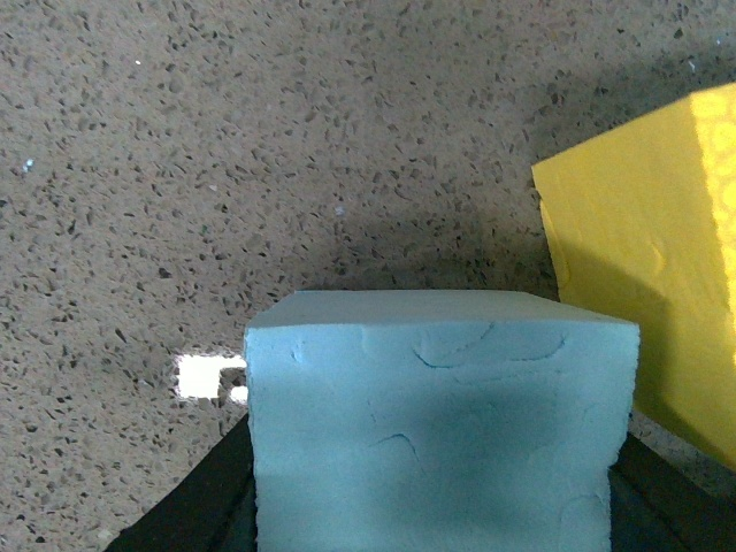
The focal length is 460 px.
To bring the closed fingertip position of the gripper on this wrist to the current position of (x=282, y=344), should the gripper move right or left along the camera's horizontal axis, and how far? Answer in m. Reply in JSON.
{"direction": "left", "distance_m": 0.021}

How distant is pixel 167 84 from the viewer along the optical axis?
0.400ft

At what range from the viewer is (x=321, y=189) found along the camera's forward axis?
0.123 metres

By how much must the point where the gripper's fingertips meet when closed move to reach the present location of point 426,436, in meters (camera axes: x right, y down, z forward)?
(0.001, 0.001, -0.031)

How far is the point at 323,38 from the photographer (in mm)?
121

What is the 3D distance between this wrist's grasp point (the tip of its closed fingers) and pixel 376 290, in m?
0.032

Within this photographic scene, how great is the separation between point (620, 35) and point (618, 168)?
0.062m

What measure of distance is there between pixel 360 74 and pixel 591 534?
0.372 feet

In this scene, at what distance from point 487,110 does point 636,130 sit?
0.054m

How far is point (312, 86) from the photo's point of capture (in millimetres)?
121

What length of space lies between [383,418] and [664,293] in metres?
0.050

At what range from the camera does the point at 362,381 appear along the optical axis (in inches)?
2.68

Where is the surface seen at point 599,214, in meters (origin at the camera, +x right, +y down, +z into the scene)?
(0.046, -0.013, 0.090)

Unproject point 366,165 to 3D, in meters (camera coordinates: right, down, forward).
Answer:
(-0.001, -0.031, 0.123)

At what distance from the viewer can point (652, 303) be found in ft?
0.258

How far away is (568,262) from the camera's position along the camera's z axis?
111 mm

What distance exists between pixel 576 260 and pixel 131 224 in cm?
11.5

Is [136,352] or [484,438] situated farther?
[136,352]

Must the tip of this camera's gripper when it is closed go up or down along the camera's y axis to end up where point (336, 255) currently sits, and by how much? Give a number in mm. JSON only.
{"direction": "up", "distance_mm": 29}

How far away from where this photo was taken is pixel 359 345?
6.8 centimetres

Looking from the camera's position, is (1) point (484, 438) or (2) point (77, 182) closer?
(1) point (484, 438)

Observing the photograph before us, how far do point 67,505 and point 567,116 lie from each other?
0.176 m

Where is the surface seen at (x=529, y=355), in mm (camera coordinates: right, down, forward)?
(24, 11, 68)

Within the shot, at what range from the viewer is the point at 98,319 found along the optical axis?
0.126 metres
